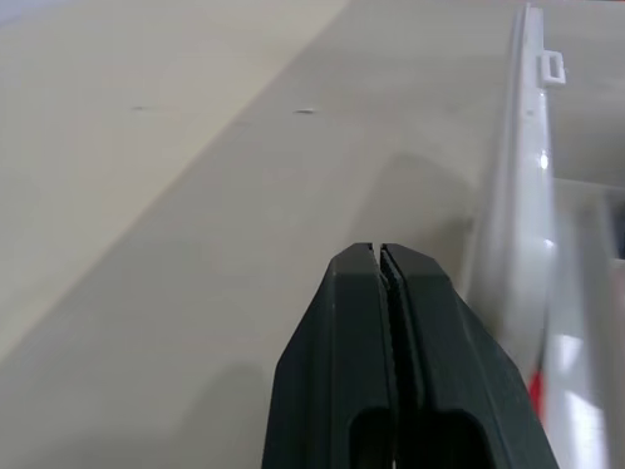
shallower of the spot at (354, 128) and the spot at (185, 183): The spot at (185, 183).
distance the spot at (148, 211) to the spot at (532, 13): 19.4 centimeters.
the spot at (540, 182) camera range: 9.5 centimeters.
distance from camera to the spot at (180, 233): 23.6 centimeters.
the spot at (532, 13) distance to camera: 18.3 centimeters.
